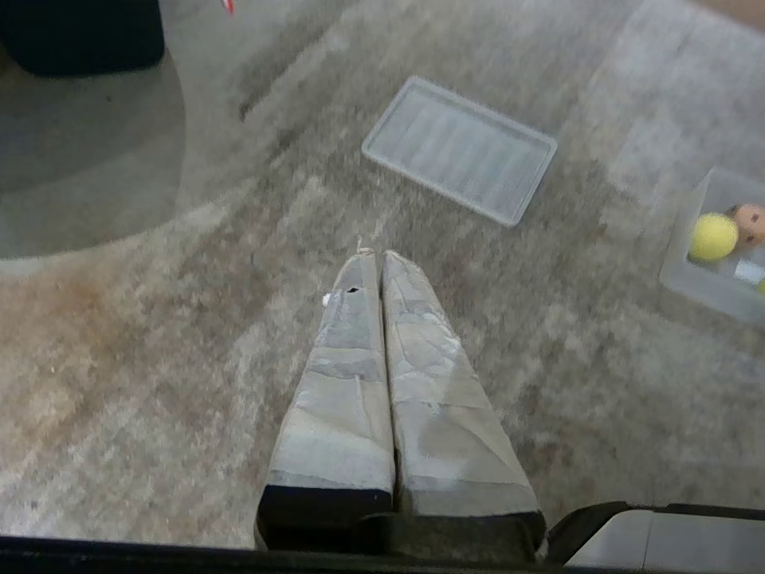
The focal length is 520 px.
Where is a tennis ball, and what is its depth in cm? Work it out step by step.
Pixel: (715, 232)
Edges: (710, 261), (719, 213)
Span in pixels = sqrt((719 - 710)**2 + (261 - 213)**2) = 49 px
Real span ~ 6.7 cm
Depth = focal length * real span / span in pixels = 520 * 6.7 / 49 = 71.1 cm
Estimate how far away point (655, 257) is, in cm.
75.1
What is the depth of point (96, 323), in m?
0.705
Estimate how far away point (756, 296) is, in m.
0.675
